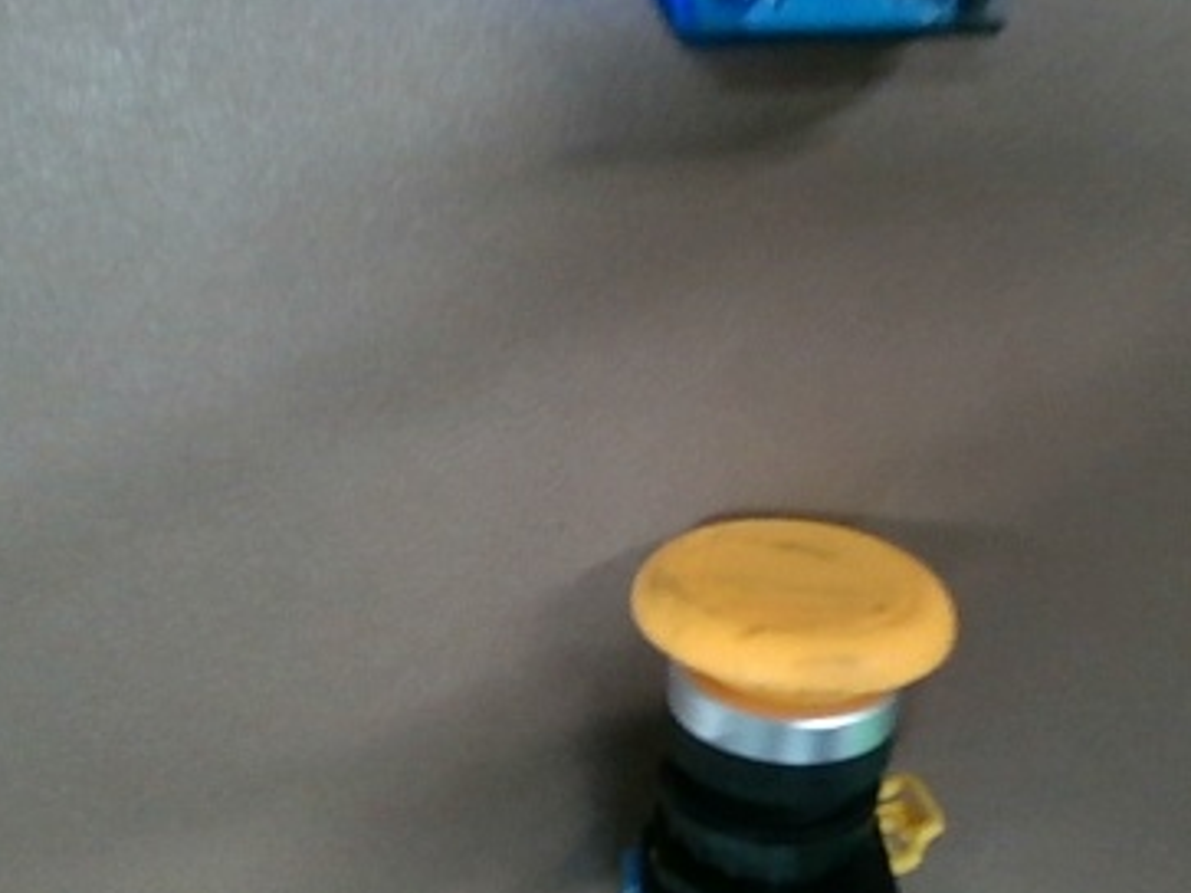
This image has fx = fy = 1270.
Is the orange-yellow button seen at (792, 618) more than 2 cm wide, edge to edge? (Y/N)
Y
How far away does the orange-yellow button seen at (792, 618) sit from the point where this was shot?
about 0.142 m
